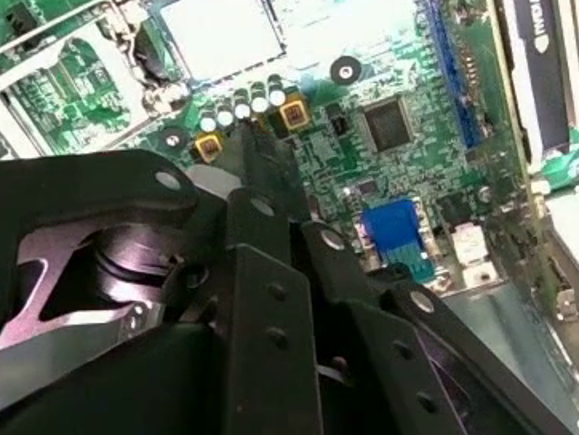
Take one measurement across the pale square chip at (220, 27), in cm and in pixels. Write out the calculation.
Actual size ≈ 3.4 cm
Edges: (179, 49), (262, 7)
Size in the image = √((262 - 179)² + (49 - 7)²) = 93 px
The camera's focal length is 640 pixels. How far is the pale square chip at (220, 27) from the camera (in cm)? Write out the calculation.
Distance = focal length × actual size / size in the image = 640 × 3.4 / 93 = 23.4 cm
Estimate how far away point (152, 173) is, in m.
0.118
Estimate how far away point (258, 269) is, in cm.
9.7
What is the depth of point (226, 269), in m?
0.099
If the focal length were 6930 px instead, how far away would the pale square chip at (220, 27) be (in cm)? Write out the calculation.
Distance = focal length × actual size / size in the image = 6930 × 3.4 / 93 = 253.4 cm
